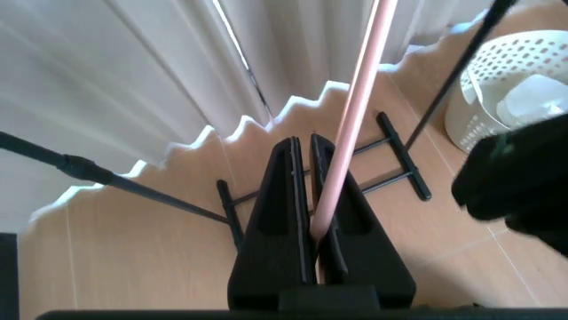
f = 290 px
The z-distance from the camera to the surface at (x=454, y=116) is 1049 millimetres.
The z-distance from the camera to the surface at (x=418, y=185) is 1113 millimetres.
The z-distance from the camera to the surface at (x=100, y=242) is 1303 millimetres.
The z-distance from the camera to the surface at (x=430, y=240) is 1073 millimetres.
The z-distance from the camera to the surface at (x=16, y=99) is 758 millimetres.
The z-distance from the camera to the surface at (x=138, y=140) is 1134 millimetres.
